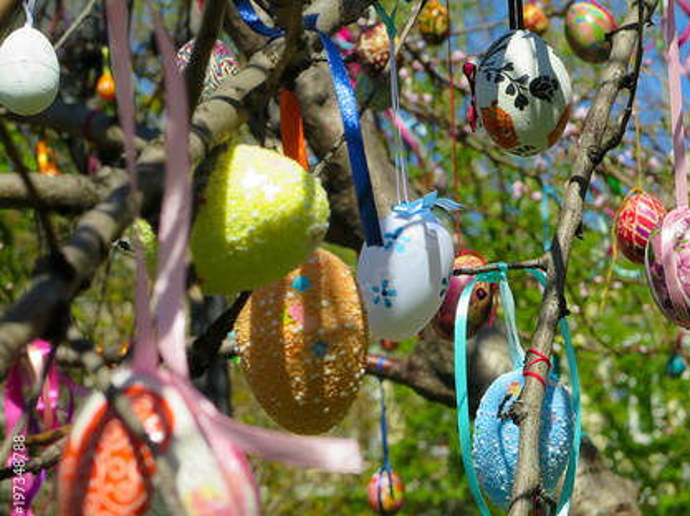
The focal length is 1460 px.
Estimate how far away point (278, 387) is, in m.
0.557
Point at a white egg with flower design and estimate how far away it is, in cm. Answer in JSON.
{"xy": [406, 272], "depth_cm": 61.5}
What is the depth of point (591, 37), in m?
0.871
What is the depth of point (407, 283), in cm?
61.6
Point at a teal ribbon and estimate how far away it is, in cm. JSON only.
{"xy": [517, 363], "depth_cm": 73.6}
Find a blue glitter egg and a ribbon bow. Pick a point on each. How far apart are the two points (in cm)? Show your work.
Blue glitter egg: at (508, 437), depth ≈ 65.7 cm
Ribbon bow: at (426, 205), depth ≈ 64.2 cm
Gap in the image plane ≈ 11.0 cm
Depth gap = 65.7 − 64.2 = 1.5 cm
Straight-line distance = √(gap in the image plane² + depth gap²) = √(11.0² + 1.5²) = 11.1 cm
